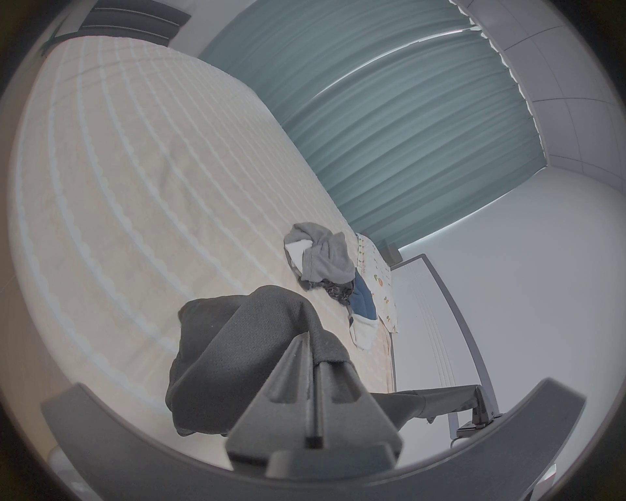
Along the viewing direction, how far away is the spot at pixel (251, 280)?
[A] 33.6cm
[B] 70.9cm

A

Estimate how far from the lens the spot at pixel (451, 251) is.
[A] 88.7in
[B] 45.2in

B

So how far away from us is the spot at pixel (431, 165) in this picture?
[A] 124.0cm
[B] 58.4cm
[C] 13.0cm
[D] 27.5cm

A

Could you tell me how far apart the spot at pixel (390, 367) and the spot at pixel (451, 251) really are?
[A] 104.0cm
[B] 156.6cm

A

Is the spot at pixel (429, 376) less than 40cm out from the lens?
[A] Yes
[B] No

B

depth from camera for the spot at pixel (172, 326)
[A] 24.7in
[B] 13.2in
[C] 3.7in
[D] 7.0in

D

